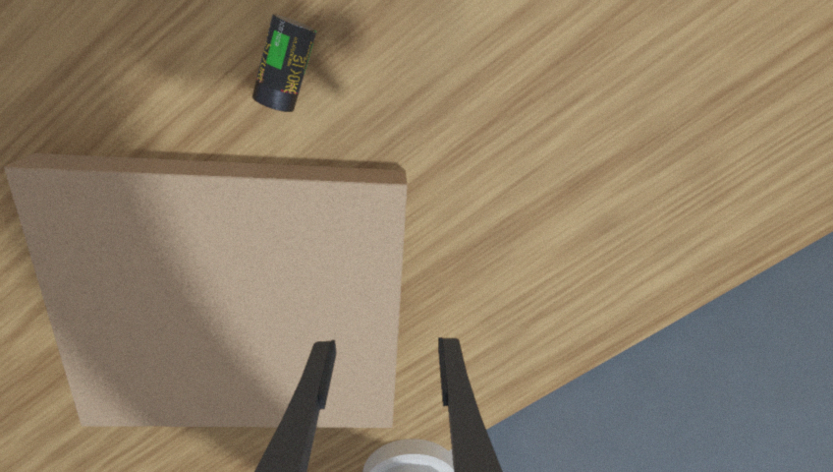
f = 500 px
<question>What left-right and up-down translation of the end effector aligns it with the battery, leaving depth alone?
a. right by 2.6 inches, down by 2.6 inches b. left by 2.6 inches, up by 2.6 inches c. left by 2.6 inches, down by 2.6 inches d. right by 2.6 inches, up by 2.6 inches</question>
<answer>b.</answer>
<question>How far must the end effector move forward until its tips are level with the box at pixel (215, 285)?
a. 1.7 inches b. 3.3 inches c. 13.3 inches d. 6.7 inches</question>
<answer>d.</answer>
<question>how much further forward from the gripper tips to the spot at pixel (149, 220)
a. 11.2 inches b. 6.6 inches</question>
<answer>b.</answer>
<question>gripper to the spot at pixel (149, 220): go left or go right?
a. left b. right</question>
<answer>a.</answer>
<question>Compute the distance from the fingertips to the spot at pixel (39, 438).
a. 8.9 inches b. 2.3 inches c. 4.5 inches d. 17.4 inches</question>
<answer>d.</answer>
